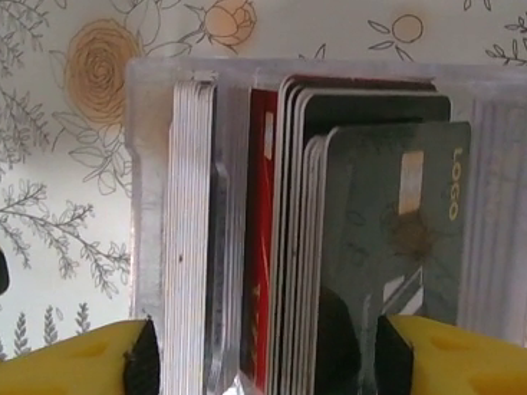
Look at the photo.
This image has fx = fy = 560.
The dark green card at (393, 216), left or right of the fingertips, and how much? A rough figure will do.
right 24 millimetres
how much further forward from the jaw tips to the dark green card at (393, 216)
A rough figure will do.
19 millimetres
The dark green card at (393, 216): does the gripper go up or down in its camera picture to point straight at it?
up
